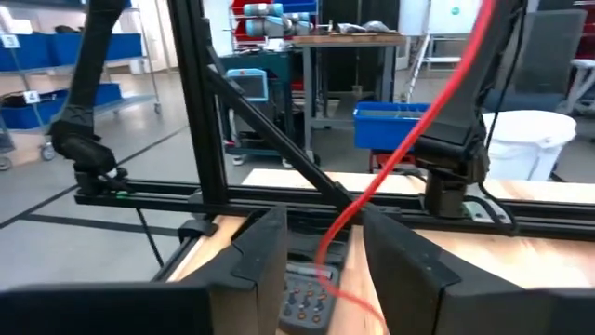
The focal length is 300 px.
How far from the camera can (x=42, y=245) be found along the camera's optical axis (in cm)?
167.0

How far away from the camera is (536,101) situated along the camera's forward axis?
2100 millimetres

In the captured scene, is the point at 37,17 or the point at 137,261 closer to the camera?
the point at 137,261

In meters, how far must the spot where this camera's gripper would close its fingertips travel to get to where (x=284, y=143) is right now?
0.333

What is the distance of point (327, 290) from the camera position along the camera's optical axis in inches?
12.76

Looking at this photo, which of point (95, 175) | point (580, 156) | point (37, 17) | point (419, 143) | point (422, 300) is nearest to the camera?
point (422, 300)

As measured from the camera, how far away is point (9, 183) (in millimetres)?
2406

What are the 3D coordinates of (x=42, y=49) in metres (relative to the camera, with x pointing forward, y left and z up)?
(2.735, 2.348, 1.093)

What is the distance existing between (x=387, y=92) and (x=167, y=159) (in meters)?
2.099

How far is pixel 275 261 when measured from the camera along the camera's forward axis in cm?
7.9

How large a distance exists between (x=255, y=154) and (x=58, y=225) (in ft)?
4.768

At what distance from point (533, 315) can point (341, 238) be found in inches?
15.57

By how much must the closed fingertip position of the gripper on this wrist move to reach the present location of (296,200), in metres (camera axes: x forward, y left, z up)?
(0.404, 0.015, -0.034)

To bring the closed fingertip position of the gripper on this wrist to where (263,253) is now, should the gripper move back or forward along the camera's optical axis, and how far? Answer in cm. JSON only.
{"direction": "back", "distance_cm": 3.9}

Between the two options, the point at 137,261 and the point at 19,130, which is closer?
the point at 137,261

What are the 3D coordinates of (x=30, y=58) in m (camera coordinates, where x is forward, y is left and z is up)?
(2.677, 2.405, 0.994)

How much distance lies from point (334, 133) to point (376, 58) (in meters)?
0.848

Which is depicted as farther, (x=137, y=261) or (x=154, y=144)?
(x=154, y=144)

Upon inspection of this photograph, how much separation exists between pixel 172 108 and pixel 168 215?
308.9cm

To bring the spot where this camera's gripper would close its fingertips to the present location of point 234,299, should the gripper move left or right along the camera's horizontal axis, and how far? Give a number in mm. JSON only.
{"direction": "left", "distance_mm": 20}

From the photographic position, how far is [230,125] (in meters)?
2.513

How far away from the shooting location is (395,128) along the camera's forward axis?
178.5cm

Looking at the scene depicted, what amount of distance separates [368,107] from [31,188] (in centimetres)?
262.8

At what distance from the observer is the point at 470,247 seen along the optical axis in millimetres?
405

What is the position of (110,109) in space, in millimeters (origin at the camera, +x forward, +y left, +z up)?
(3630, 2290, 727)

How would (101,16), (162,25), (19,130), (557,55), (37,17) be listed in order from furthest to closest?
(162,25)
(37,17)
(19,130)
(557,55)
(101,16)

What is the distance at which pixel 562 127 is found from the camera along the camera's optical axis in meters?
1.336
